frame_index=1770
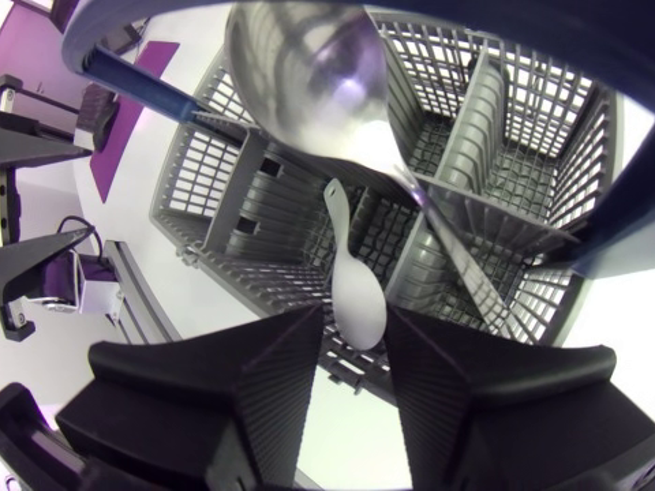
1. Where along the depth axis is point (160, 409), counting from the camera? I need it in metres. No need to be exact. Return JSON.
{"estimate_m": 0.04}
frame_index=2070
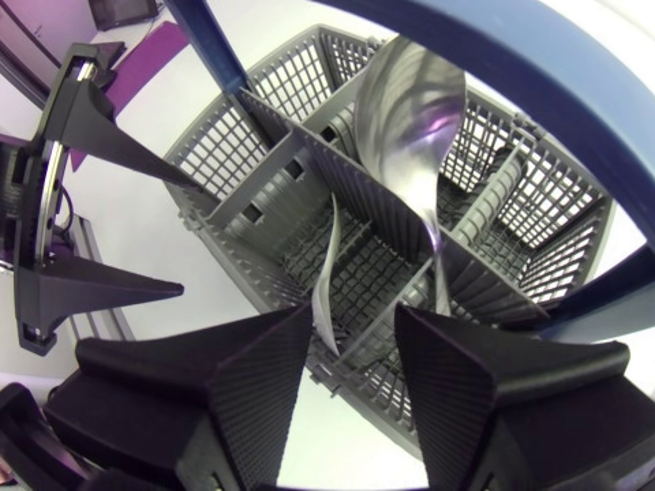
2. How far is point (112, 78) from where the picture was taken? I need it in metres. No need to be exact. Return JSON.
{"estimate_m": 0.48}
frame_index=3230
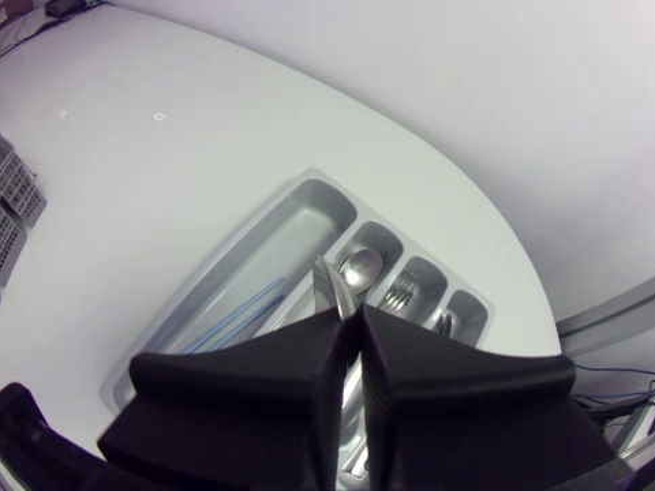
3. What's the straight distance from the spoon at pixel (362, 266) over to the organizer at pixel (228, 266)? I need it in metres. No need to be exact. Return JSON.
{"estimate_m": 0.15}
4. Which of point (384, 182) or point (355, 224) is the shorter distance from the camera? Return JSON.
{"estimate": "point (355, 224)"}
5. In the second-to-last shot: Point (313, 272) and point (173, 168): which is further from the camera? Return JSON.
{"estimate": "point (313, 272)"}
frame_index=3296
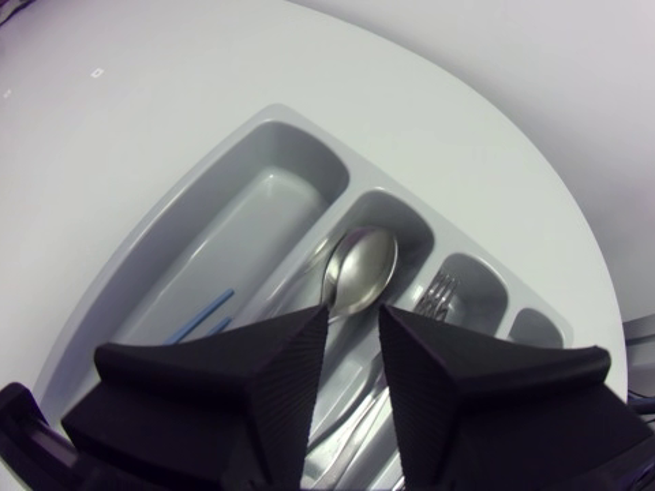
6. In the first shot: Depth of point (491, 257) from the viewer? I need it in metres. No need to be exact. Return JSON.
{"estimate_m": 0.19}
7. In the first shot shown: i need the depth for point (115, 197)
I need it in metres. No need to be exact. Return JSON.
{"estimate_m": 0.48}
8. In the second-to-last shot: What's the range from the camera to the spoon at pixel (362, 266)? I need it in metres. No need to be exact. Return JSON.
{"estimate_m": 0.36}
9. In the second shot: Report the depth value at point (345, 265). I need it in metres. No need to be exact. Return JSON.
{"estimate_m": 0.24}
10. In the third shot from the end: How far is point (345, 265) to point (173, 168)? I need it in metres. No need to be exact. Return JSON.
{"estimate_m": 0.15}
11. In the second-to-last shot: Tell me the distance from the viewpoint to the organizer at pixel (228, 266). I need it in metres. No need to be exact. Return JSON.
{"estimate_m": 0.32}
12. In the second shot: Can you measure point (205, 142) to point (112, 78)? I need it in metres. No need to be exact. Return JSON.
{"estimate_m": 0.44}
